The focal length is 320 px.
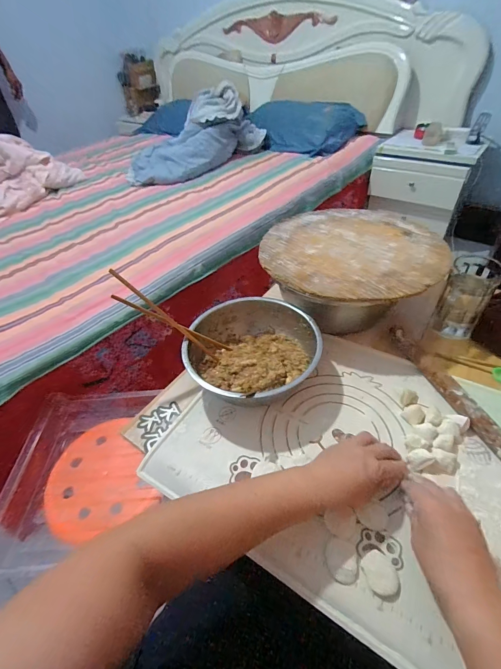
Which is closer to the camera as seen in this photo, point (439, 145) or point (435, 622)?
point (435, 622)

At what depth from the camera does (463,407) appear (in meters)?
0.475

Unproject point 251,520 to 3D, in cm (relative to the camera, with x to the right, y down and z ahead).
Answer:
(0.1, 19.3, 32.7)

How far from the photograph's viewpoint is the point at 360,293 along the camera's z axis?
0.519 meters

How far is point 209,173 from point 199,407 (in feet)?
4.409

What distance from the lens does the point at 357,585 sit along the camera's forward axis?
353 mm

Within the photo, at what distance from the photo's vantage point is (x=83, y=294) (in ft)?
2.941

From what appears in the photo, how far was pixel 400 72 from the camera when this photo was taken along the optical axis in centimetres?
166.5

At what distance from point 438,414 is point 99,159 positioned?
198.2cm

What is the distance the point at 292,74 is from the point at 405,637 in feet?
8.596

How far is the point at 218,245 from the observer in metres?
1.033

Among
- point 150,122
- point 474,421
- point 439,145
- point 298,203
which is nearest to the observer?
point 474,421

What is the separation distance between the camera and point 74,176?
1.491 m

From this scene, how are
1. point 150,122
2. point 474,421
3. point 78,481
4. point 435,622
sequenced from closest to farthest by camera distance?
1. point 435,622
2. point 474,421
3. point 78,481
4. point 150,122

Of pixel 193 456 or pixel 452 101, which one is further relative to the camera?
pixel 452 101

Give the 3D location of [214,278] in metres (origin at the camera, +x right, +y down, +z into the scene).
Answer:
(-0.120, -0.190, 1.068)

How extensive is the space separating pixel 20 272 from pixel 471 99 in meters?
2.195

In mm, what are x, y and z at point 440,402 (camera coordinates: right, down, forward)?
(305, 109, 508)

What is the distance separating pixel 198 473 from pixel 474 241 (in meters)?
1.807

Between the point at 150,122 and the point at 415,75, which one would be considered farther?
the point at 150,122

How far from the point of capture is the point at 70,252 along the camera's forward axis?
1.029 meters

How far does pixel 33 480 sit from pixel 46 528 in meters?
0.101

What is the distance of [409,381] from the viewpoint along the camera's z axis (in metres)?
0.542
